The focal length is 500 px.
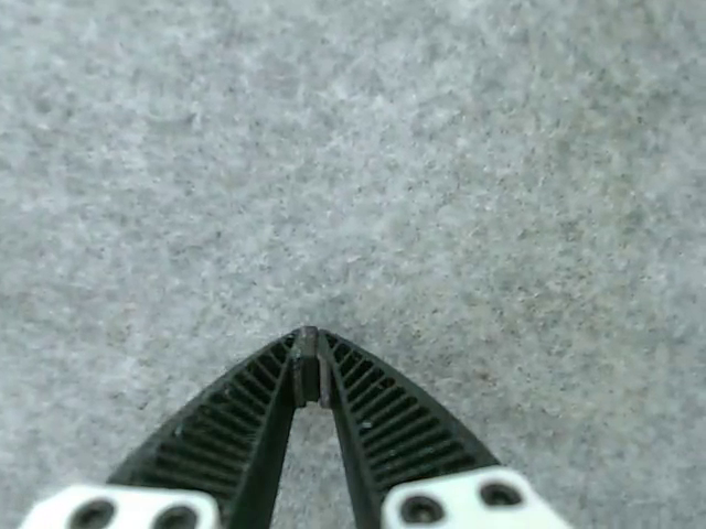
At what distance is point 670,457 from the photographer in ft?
0.453

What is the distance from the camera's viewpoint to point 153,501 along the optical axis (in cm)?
7.2

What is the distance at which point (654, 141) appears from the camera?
4.90 inches

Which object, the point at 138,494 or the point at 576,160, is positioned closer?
the point at 138,494

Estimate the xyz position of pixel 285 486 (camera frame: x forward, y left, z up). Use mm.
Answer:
(130, 17, -57)

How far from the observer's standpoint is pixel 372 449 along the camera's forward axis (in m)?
0.085

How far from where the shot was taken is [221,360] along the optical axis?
0.124 metres

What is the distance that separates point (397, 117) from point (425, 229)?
0.028m

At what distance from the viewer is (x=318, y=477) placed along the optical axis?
0.426ft

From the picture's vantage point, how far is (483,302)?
126 mm

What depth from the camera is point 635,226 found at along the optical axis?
0.417 ft

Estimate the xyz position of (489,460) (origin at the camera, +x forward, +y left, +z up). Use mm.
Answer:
(81, -22, -32)

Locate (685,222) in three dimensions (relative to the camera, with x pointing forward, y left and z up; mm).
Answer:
(128, -86, 11)

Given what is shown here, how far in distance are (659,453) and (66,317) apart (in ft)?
0.520

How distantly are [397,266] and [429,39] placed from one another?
0.176 ft

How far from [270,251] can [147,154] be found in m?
0.036

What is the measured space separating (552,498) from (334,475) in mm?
60

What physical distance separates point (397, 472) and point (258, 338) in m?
0.054

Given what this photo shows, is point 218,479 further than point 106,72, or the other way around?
point 106,72

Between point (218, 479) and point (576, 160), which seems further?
point (576, 160)

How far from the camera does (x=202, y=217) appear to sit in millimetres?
118
